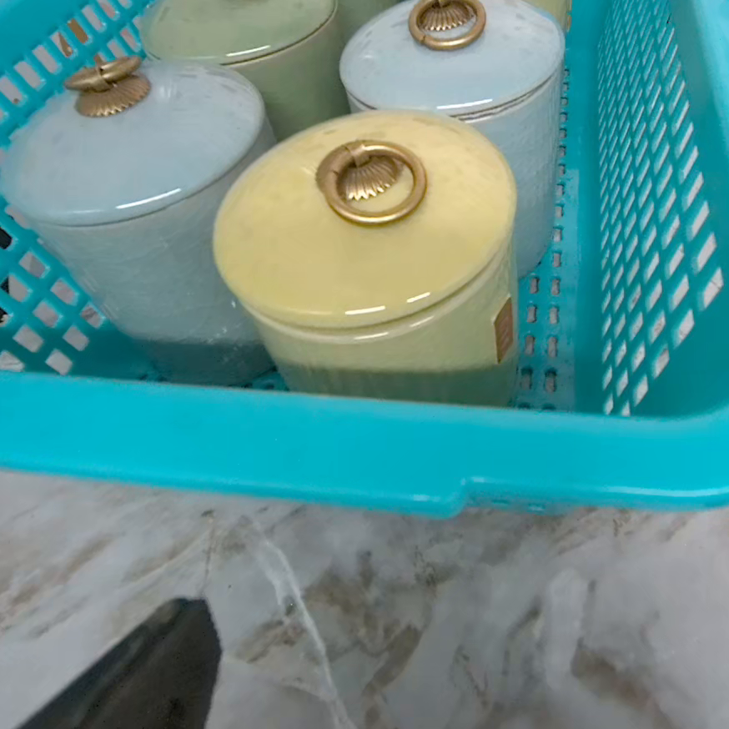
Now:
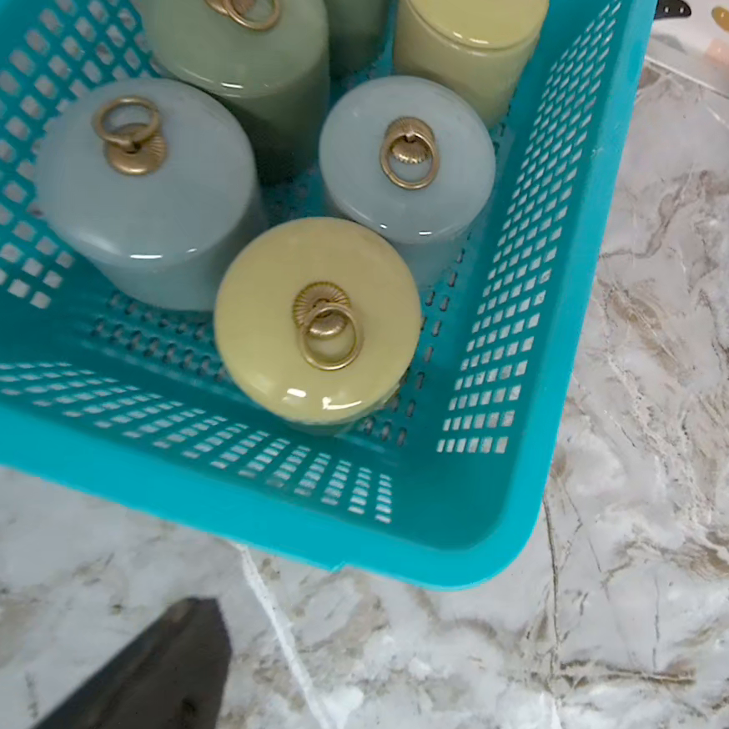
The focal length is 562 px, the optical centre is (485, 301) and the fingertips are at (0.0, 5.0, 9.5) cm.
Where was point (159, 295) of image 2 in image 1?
[184, 319]
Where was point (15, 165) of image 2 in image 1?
[1, 203]
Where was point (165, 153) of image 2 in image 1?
[146, 90]
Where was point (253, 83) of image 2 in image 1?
[256, 46]
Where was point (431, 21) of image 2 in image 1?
out of view
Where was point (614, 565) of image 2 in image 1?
out of view
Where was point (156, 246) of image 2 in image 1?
[143, 192]
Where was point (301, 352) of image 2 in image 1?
[340, 215]
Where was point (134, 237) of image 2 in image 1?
[115, 186]
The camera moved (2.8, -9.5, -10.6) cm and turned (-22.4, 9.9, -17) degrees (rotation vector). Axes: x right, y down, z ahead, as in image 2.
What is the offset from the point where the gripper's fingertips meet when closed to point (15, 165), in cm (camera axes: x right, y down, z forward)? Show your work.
Same point in image 1: (1, 203)
Lens distortion: small
With the camera's turn undone = (1, 203) rotated by (22.4, -9.9, 17) degrees = (-253, -354)
Shift in y = -354 - 165 = -519 px
Pixels from centre = -354 - 301 = -655 px
Depth = (focal length * move down - pixels from centre * move ahead) / shift = (562 * (-9.5) - (-655) * (-10.6)) / (-519) = (-5339 - 6943) / (-519) = -12282 / (-519) = 23.7 cm
Right of the camera ~ -19.9 cm
Down from the camera ~ -5.4 cm
From the fingertips = (right, down, depth) - fingertips = (-19.9, -5.4, 23.7) - (0.0, 5.0, 9.5) = (-19.9, -10.4, 14.2) cm
Would the fingertips close on that exact spot? no
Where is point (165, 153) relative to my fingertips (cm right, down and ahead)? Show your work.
Same point in image 1: (146, 90)
Lens distortion: small
With the camera's turn undone = (146, 90) rotated by (22.4, -9.9, 17) degrees = (0, -465)
Shift in y = -465 - 153 = -618 px
Pixels from centre = -465 - 301 = -766 px
Depth = (focal length * move down - pixels from centre * move ahead) / shift = (562 * (-9.5) - (-766) * (-10.6)) / (-618) = (-5339 - 8119.6) / (-618) = -13458.6 / (-618) = 21.8 cm
Right of the camera ~ -12.4 cm
Down from the camera ~ -5.4 cm
From the fingertips = (right, down, depth) - fingertips = (-12.4, -5.4, 21.8) - (0.0, 5.0, 9.5) = (-12.4, -10.4, 12.3) cm
Would the fingertips close on that exact spot? no
